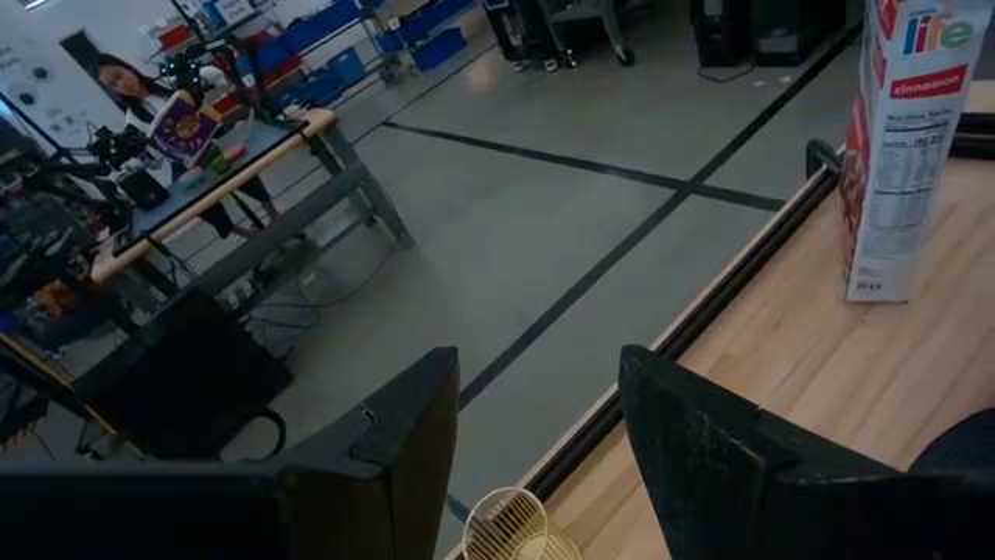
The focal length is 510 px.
To point the jaws dead-on at the box @ (x=924, y=33), how much should they move horizontally and vertically in the end effector's frame, in metres?
Answer: right: 0.298 metres and up: 0.104 metres
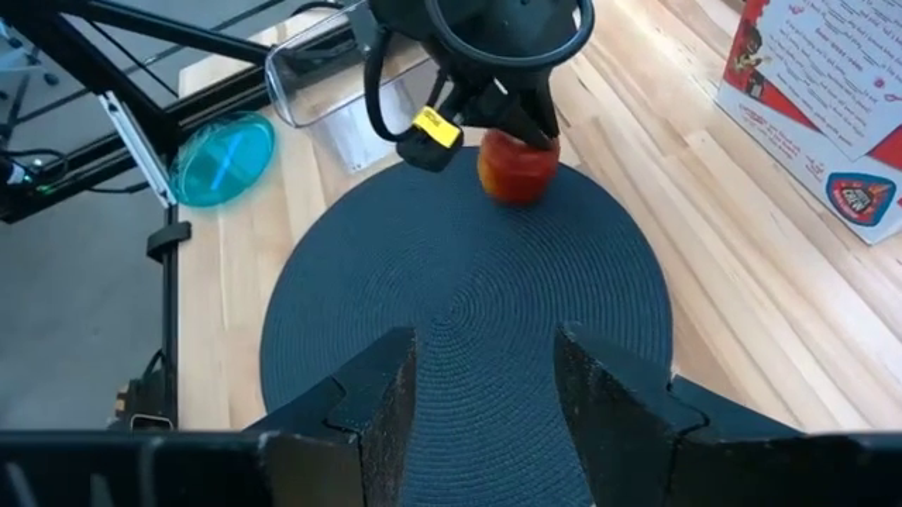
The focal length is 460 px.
To point the jaws dead-on at the box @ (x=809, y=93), how much should they move horizontally and vertically in the end effector's frame, in metres?
Answer: right: 0.269 metres and up: 0.050 metres
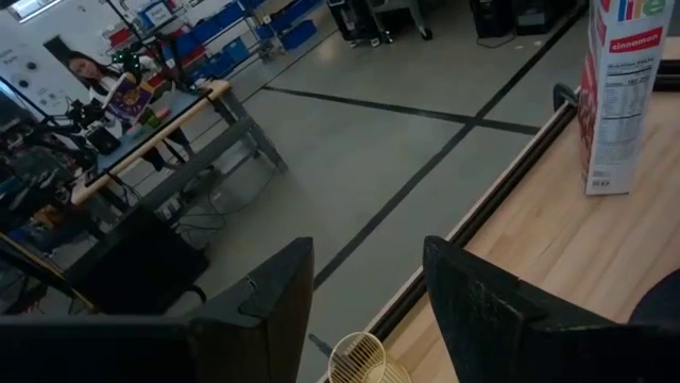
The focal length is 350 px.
To point the jaws dead-on at the box @ (x=629, y=21), how much should they move horizontally and vertically in the end effector's frame, in metres?
Answer: right: 0.299 metres and up: 0.105 metres
